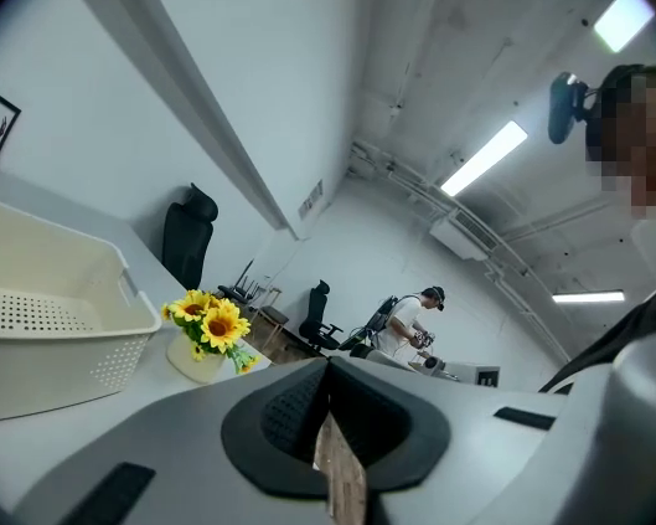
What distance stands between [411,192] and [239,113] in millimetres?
2688

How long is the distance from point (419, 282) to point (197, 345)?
10.731 ft

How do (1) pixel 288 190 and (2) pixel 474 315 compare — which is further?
(2) pixel 474 315

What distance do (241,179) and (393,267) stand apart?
2584mm

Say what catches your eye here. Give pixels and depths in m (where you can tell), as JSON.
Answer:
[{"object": "sunflowers", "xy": [211, 322], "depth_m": 0.301}, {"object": "basket", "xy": [32, 330]}]

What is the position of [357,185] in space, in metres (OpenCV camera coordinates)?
(0.546, -1.421, 3.298)

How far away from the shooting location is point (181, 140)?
0.707 metres

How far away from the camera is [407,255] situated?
3.077 m

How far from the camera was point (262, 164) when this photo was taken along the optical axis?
3.969ft

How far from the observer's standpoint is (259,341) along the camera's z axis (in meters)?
2.069

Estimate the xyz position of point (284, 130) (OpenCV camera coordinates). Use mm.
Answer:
(-307, -942, 1170)

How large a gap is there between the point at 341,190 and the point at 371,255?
129.4 cm

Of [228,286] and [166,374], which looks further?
[228,286]

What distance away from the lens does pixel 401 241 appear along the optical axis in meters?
3.117

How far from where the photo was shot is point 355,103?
172.0 centimetres

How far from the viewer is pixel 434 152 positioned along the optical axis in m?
1.962

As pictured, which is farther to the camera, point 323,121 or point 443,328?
point 443,328

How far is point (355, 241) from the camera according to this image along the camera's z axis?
3123mm
